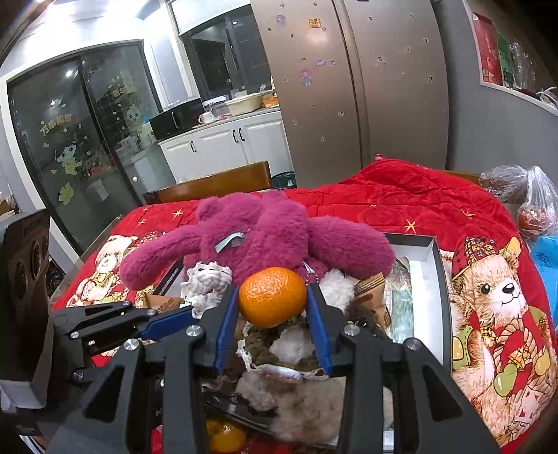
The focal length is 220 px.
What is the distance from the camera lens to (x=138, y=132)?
64.58 inches

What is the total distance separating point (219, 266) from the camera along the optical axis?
5.87 inches

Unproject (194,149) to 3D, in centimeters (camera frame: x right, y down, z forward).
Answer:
(-69.6, -74.8, 171.7)

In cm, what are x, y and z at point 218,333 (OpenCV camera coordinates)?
(-2.2, 4.1, 7.9)

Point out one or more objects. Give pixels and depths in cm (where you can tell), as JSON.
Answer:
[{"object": "orange tangerine", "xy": [273, 297], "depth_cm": 10.4}, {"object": "red teddy-bear cloth", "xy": [488, 297]}]

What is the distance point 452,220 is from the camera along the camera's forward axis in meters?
0.23

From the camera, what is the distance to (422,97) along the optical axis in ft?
2.22

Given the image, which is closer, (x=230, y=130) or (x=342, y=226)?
(x=342, y=226)

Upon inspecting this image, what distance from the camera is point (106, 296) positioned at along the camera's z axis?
0.29 m

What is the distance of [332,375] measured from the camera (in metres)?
0.07

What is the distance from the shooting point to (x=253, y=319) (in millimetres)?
105

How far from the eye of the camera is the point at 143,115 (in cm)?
165.5

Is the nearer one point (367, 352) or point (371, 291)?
point (367, 352)

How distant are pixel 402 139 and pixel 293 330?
1.12 meters

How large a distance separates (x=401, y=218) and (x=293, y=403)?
278 millimetres

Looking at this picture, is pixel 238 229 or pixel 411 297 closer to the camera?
pixel 238 229

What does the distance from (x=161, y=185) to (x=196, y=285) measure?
90.22 inches

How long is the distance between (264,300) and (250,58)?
6.887ft
